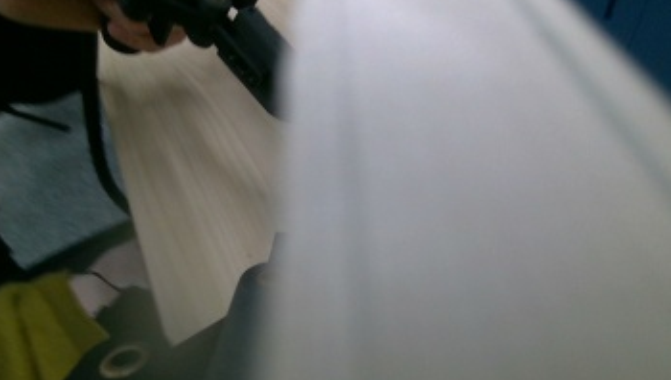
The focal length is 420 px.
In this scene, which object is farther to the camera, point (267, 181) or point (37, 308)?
point (37, 308)

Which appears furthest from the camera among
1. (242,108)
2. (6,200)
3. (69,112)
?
(69,112)

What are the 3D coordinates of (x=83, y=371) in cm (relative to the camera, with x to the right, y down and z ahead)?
(-3.2, 2.3, 5.2)

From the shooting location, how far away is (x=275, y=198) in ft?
0.63

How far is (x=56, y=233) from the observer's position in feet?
3.96

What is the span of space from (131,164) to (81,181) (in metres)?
1.32

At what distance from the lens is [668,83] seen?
140 mm

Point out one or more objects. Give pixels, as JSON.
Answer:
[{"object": "blurred white book", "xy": [503, 206]}]

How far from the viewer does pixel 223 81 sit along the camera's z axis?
26.3cm

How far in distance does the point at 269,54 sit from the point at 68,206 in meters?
1.40

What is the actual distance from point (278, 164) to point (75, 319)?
146 millimetres

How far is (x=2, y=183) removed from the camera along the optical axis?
139.7cm

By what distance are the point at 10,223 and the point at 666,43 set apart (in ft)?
5.20

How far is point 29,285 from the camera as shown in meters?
0.28

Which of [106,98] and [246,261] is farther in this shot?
[106,98]

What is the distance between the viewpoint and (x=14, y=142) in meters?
1.54

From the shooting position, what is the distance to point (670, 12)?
5.08 inches

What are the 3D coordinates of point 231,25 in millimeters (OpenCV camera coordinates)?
(-34, -54, 135)
